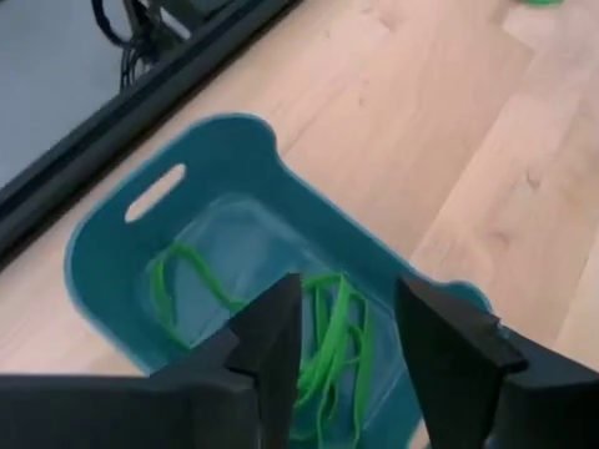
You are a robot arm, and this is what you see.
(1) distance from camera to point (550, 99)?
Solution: Seen from the camera, point (550, 99) lies at a depth of 28.2 centimeters.
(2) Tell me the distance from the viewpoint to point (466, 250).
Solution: Measured from the camera, point (466, 250) is 23.0 centimeters away.
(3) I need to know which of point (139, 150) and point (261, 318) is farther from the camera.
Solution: Of point (139, 150) and point (261, 318), the one farther from the camera is point (139, 150).
